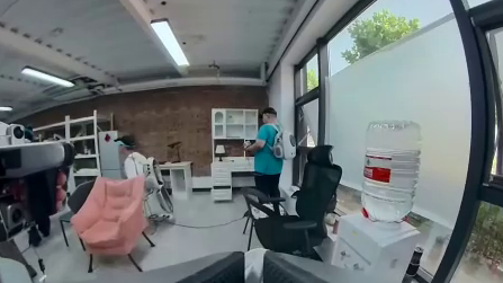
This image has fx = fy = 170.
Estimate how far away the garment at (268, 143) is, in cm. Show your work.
Real span ≈ 74.3 cm
Edge pixels: (268, 124), (268, 174)
Span in the image = 174 - 124 = 50 px
Distance = focal length * real span / span in the image = 170 * 74.3 / 50 = 252.6 cm
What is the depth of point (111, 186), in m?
1.722
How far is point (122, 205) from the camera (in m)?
1.668
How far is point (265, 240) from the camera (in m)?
1.428
